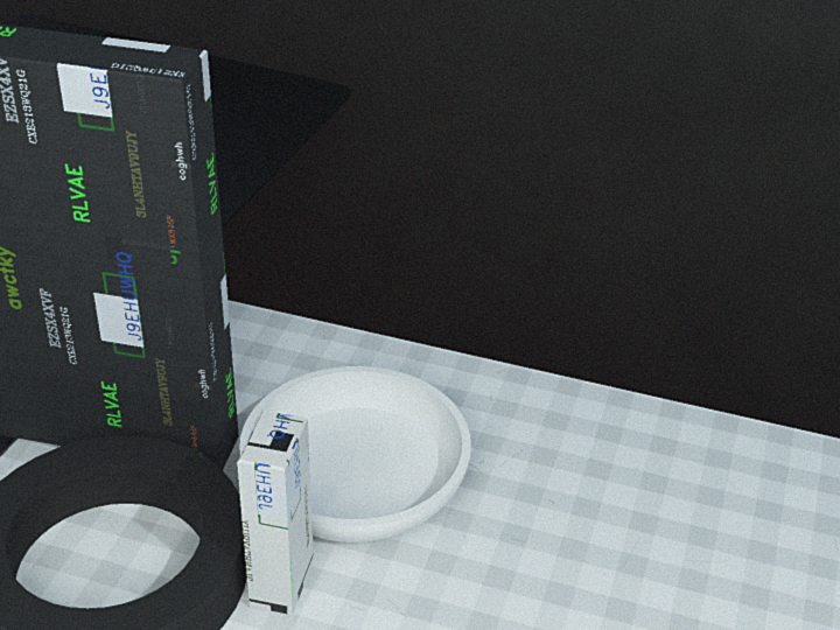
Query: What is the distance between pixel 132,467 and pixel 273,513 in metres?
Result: 0.09 m
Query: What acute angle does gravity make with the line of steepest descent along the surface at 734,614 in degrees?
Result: 90 degrees
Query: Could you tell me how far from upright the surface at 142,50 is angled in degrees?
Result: 90 degrees
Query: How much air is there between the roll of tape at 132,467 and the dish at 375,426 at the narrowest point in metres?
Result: 0.01 m
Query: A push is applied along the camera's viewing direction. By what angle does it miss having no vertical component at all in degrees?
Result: 38 degrees
